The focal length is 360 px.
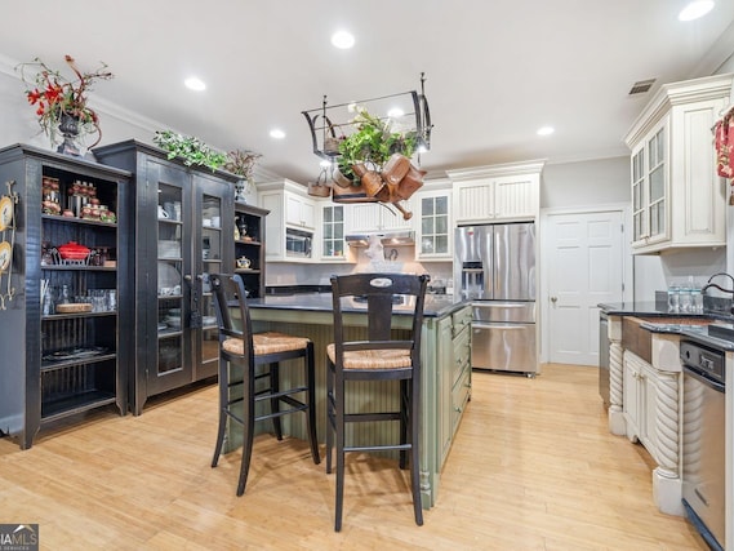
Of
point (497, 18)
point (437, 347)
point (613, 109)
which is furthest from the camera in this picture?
point (613, 109)

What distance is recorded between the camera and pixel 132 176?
2.97m

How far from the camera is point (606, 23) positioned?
221 cm

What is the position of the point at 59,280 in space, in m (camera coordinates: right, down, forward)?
(-2.45, 0.04, 2.88)

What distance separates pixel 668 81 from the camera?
2.87 meters

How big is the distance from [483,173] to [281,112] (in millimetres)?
2535

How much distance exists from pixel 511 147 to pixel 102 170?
13.7 ft

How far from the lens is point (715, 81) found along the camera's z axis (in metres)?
2.35

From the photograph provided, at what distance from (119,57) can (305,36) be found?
1.38 m

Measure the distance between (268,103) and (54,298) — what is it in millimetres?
2347

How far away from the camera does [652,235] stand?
2.88 m

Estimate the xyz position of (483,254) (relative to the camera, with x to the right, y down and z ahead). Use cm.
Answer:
(144, -25, 441)

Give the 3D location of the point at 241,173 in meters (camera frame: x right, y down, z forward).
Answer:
(-1.45, -1.19, 4.17)

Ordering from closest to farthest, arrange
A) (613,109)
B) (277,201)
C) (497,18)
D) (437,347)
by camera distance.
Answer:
(437,347), (497,18), (613,109), (277,201)

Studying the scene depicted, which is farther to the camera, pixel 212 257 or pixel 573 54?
pixel 212 257

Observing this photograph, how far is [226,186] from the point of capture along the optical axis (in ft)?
12.5

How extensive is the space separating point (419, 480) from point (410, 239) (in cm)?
370

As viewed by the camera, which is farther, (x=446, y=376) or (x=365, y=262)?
(x=365, y=262)

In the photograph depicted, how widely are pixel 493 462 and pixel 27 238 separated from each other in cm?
338

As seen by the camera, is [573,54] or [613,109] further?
[613,109]

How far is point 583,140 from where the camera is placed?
13.3 ft

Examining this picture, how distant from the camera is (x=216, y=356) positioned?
3.68 meters

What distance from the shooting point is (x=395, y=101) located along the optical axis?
10.6 ft
